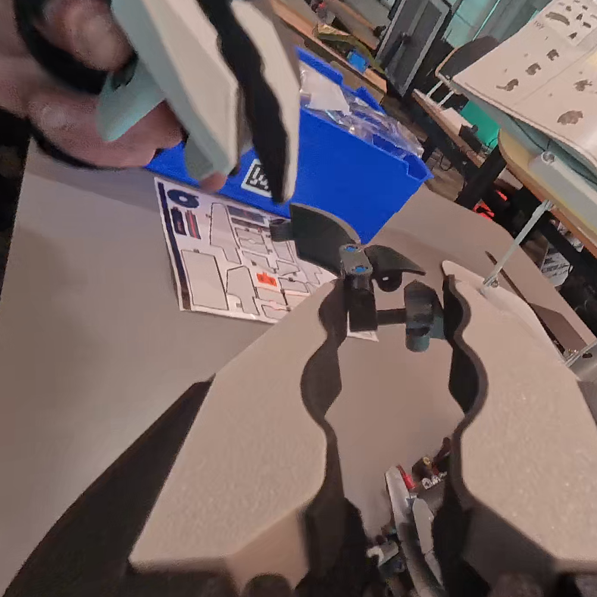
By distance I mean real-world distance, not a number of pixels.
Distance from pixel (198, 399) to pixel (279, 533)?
Looks like 0.033 m.
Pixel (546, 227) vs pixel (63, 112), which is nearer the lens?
Pixel (63, 112), by the look of it.
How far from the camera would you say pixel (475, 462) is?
It's 0.070 m away.
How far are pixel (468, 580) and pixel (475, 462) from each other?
I get 0.164 m.
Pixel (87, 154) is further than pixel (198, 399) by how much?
My estimate is 0.146 m.
